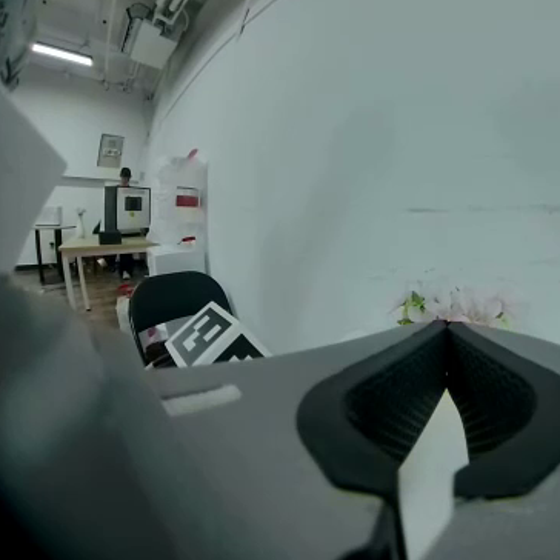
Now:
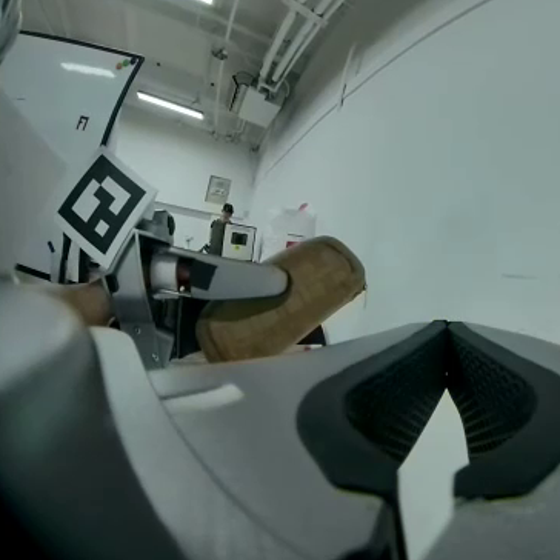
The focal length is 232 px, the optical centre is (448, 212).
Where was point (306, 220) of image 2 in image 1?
[198, 169]
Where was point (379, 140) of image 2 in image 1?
[278, 67]
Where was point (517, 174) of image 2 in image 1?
[428, 97]
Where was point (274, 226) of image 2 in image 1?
[162, 180]
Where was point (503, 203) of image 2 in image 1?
[411, 129]
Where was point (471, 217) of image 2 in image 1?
[375, 146]
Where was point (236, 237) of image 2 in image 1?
[130, 202]
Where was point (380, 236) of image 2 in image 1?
[276, 176]
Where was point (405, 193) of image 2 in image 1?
[303, 123]
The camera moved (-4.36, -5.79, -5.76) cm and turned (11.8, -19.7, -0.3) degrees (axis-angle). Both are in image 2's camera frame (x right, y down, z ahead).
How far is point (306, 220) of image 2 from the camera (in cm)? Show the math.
In image 1: (198, 169)
Lens distortion: too large to triangulate
Estimated depth ≈ 128.2 cm
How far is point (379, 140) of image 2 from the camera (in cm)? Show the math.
In image 1: (278, 67)
Lens distortion: too large to triangulate
Estimated depth ≈ 101.2 cm
